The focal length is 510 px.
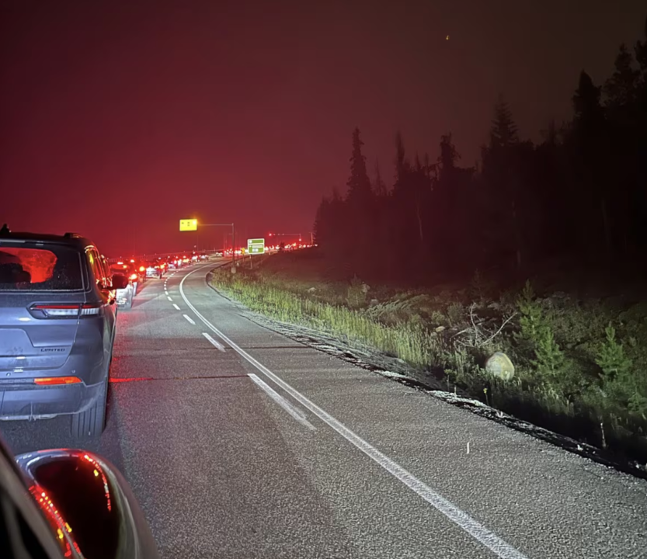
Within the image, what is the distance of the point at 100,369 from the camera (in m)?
5.41

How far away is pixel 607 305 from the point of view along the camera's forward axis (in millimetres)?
22078

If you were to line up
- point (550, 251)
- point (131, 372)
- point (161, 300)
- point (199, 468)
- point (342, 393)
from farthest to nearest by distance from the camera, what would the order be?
point (550, 251) > point (161, 300) > point (131, 372) > point (342, 393) > point (199, 468)

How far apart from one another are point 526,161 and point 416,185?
18065 mm

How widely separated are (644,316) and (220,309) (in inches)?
692

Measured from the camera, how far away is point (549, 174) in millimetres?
56281

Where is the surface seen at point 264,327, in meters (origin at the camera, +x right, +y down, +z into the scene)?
(-2.06, 1.67, 17.75)

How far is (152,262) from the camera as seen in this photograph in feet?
176

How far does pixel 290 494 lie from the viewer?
4332 millimetres

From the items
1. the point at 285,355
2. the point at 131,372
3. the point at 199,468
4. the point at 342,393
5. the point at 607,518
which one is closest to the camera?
the point at 607,518

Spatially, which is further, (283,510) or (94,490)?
(283,510)

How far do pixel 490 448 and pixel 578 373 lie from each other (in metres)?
10.3

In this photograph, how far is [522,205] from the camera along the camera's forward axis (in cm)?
5469

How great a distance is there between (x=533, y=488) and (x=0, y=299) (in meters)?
5.24

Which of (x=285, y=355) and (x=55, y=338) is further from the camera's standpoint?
(x=285, y=355)

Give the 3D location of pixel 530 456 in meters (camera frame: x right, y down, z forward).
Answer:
(2.17, 1.85, 5.31)

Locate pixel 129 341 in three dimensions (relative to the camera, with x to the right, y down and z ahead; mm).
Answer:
(-5187, 1670, 13586)

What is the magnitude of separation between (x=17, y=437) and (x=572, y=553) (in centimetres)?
571

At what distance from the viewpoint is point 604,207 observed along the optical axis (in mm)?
45188

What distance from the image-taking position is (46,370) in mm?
5035

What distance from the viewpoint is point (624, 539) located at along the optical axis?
11.8ft

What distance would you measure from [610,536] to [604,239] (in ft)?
168

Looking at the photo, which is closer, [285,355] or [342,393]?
[342,393]
